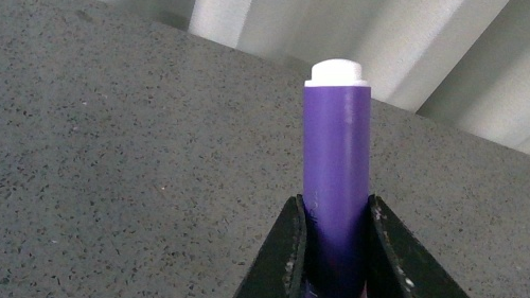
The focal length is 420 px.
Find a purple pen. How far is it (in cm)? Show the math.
Position in the image: (336, 91)
Endpoints: (307, 216), (363, 216)
Size in the image = 363 - 307 = 56 px
Actual size: about 1.2 cm
Depth = focal length * actual size / size in the image = 420 * 1.2 / 56 = 9.0 cm
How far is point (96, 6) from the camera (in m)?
0.35
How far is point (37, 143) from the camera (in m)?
0.24
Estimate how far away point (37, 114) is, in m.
0.26
